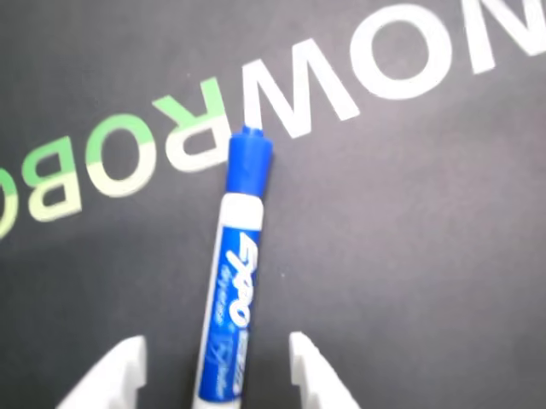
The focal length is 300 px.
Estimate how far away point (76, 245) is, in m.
0.14
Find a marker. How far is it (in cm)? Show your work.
Pixel: (228, 314)
Endpoints: (212, 266), (255, 272)
Apparent size = √((255 - 212)² + (272 - 266)²) = 43 px
Actual size ≈ 1.7 cm
Depth = focal length · actual size / apparent size = 300 · 1.7 / 43 = 11.9 cm
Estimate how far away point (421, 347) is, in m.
0.11
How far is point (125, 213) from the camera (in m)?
0.14
